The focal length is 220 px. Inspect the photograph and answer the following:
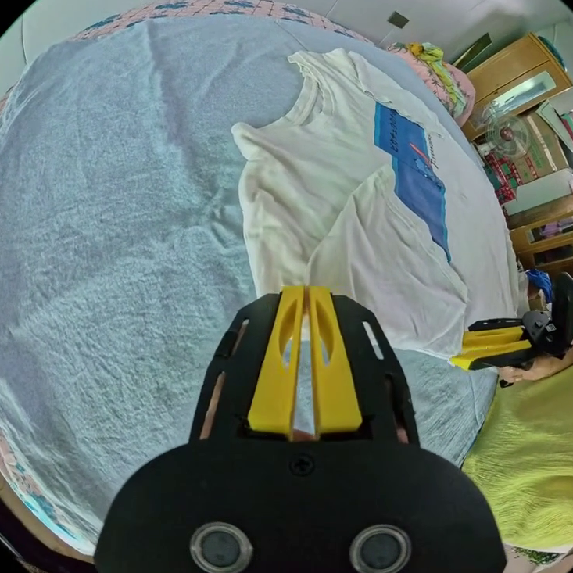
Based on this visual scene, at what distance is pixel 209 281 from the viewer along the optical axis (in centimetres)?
20.8

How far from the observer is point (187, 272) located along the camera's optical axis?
0.202 m

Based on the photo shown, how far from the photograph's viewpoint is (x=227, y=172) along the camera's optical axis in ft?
0.758

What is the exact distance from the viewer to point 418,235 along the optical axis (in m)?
0.323

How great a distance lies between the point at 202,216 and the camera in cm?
21.2

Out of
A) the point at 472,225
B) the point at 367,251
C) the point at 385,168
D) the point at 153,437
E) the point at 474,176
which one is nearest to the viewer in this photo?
the point at 153,437

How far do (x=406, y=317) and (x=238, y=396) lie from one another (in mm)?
286

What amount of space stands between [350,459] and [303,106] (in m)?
0.420

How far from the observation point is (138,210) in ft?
0.632

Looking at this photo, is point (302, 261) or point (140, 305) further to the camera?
point (302, 261)

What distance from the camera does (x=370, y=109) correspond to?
0.359 meters

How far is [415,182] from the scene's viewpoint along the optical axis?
0.357m

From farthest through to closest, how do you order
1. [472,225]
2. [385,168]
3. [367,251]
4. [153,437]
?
[472,225], [385,168], [367,251], [153,437]

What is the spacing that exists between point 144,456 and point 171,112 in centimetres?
40.0

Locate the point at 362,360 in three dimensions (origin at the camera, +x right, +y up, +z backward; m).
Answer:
(0.028, -0.028, -0.076)

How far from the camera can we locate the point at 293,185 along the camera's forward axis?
0.242 meters

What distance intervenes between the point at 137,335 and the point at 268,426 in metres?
0.179

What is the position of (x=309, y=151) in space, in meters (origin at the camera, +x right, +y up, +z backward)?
(0.030, 0.187, -0.272)

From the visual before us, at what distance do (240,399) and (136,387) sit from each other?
0.172 m

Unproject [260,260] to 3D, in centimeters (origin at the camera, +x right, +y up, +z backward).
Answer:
(-2.6, 2.6, -22.1)

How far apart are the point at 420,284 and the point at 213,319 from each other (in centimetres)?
29.8

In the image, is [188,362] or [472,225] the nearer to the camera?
[188,362]
